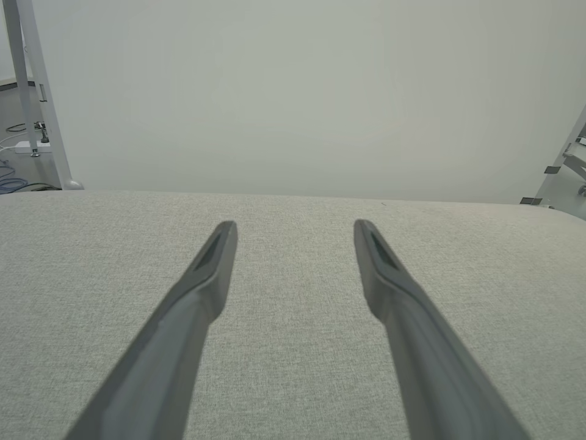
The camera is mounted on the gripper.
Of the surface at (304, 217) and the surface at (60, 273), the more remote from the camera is the surface at (304, 217).
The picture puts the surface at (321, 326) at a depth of 0.255 meters.
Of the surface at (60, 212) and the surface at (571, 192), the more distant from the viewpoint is the surface at (571, 192).
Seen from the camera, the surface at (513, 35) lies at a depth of 0.566 meters.
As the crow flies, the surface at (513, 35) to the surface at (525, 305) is 0.555 meters.
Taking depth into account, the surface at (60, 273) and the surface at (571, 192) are 2.522 meters apart.
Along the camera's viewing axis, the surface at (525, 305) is 0.310 meters out.
